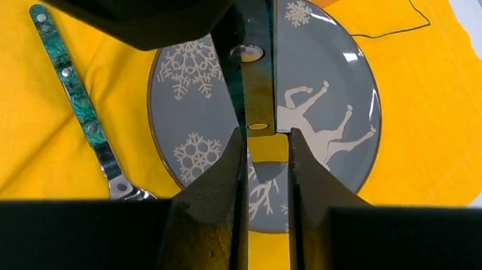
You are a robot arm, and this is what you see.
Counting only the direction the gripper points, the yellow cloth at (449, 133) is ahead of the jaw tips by 147 mm.
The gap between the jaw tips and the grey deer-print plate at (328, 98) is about 206 mm.
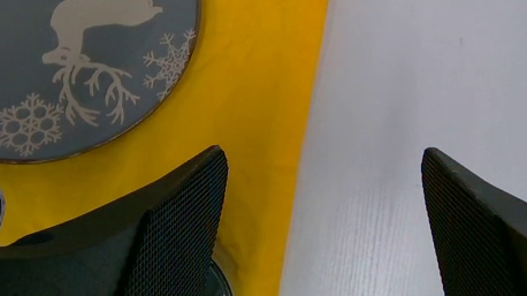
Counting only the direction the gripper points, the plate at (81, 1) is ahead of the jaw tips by 177 mm.
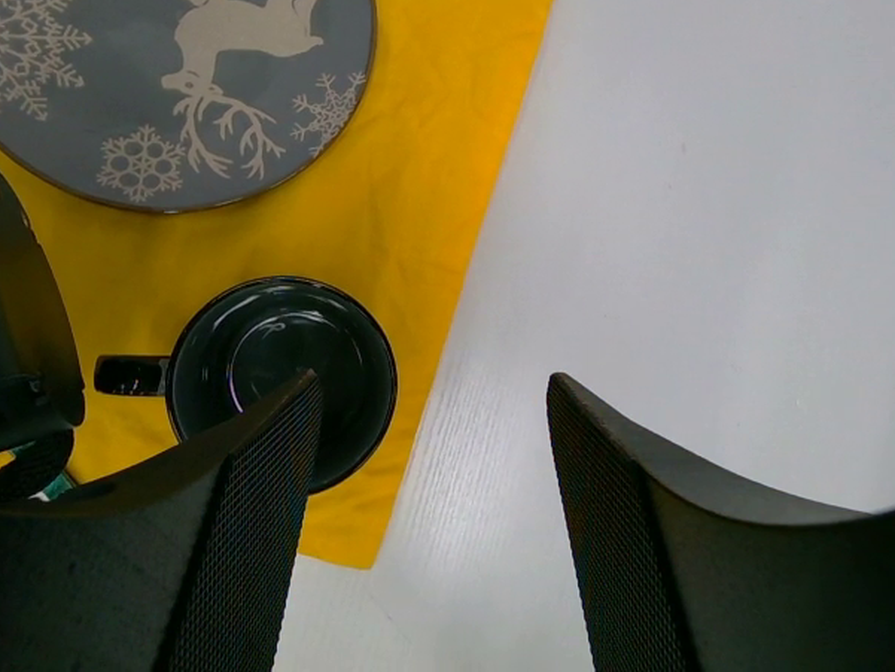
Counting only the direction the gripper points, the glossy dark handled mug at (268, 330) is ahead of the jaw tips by 101 mm.
